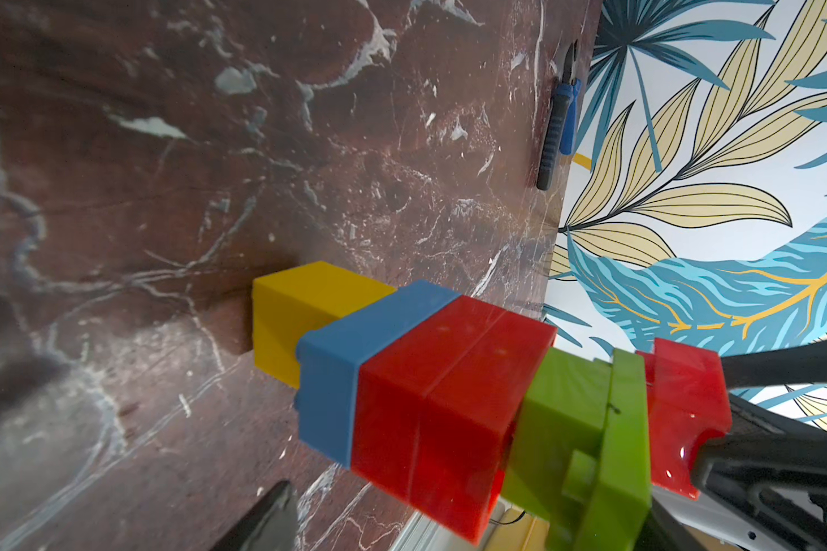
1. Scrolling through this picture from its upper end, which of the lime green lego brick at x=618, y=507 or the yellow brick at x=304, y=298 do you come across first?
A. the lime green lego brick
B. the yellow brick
B. the yellow brick
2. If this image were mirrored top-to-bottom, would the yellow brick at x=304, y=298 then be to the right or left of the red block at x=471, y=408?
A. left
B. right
A. left
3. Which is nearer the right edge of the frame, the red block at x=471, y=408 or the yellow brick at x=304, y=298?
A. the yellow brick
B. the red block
B. the red block
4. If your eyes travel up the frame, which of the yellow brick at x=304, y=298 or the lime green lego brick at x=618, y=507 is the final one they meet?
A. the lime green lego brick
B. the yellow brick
B. the yellow brick
